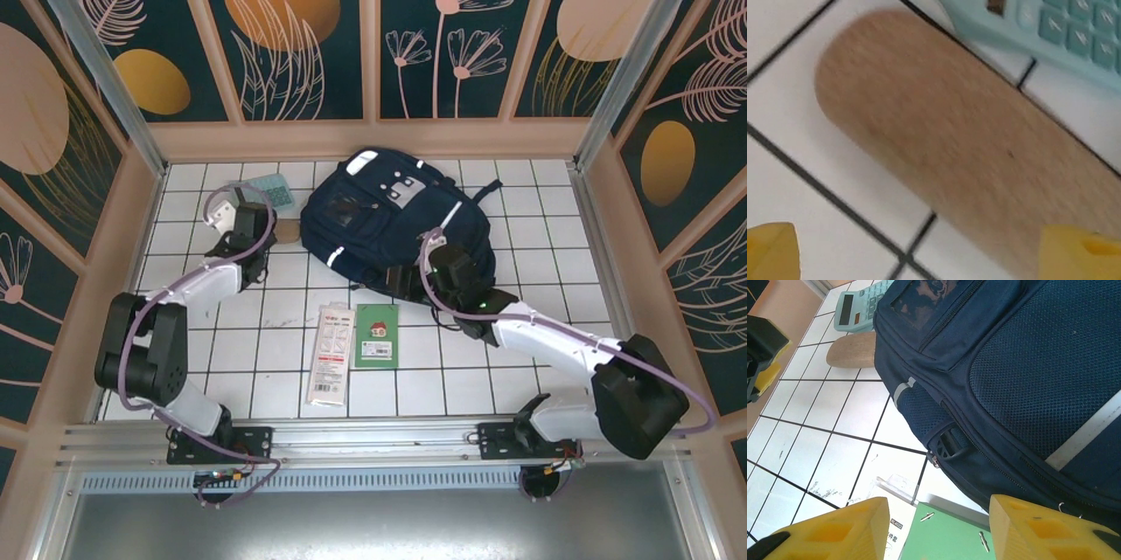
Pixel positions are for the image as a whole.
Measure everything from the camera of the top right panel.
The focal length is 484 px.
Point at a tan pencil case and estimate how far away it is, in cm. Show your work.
Location: (975, 141)
Endpoints: (932, 208), (1026, 95)
Size in pixels = sqrt((1026 - 932)**2 + (208 - 95)**2) = 147 px
Real size ~ 6.2 cm
Distance from the camera = focal length * real size / size in pixels = 484 * 6.2 / 147 = 20.4 cm
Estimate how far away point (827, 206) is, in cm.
19.7
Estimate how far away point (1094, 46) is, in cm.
25.3
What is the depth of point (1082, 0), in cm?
26.0
